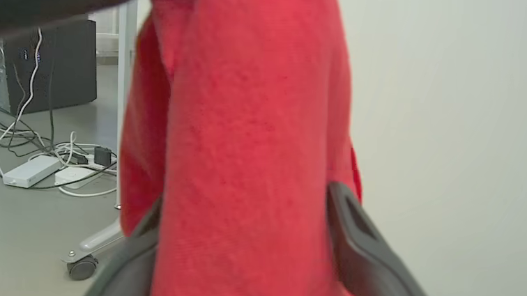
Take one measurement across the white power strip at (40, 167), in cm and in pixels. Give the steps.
Actual size ≈ 19.1 cm
Endpoints: (7, 185), (58, 158)
Size in the image = sqrt((58 - 7)^2 + (185 - 158)^2) = 58 px
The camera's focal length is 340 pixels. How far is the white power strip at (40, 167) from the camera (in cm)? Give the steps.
Distance from the camera = focal length * actual size / size in the image = 340 * 19.1 / 58 = 112.0 cm
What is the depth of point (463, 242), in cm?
54.6
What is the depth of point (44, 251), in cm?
87.0
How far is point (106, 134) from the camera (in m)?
1.719
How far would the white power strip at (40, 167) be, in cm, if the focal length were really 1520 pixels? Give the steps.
Distance from the camera = focal length * actual size / size in the image = 1520 * 19.1 / 58 = 500.6 cm
